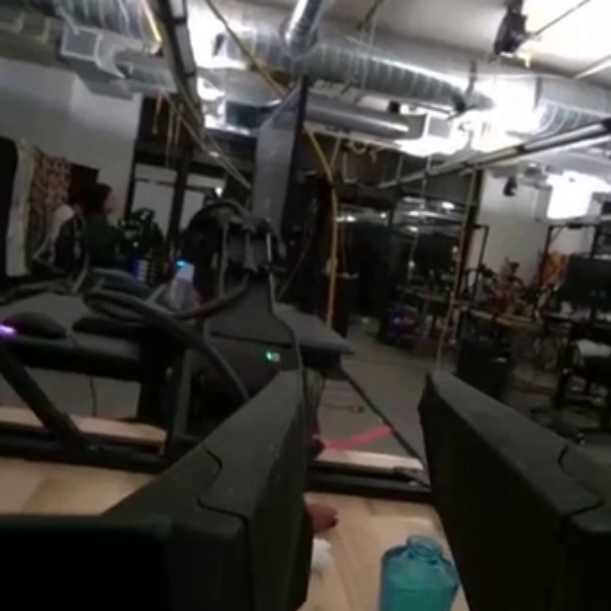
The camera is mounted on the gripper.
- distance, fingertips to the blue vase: 0.440 m
